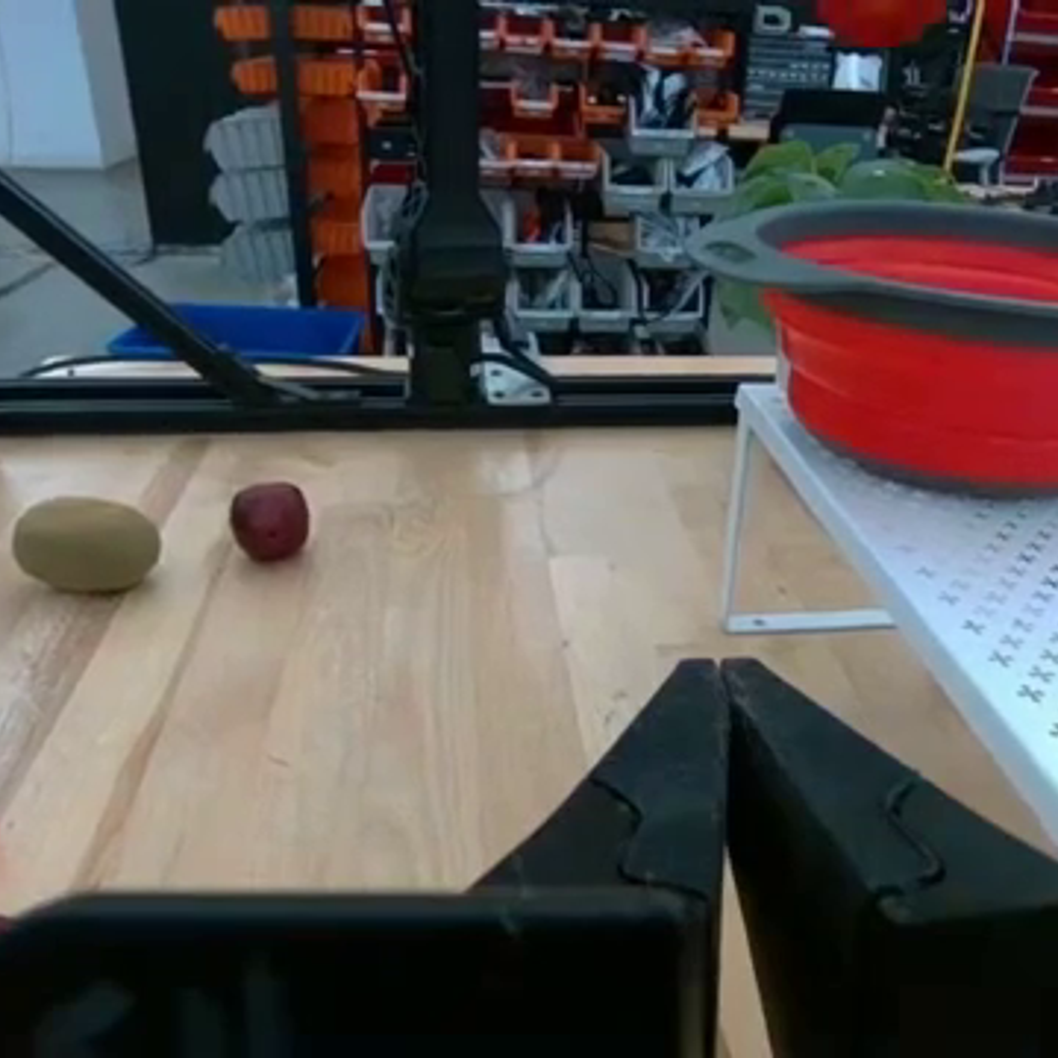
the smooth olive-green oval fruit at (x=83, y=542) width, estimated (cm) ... 5.1
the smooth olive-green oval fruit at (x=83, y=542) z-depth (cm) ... 49.9
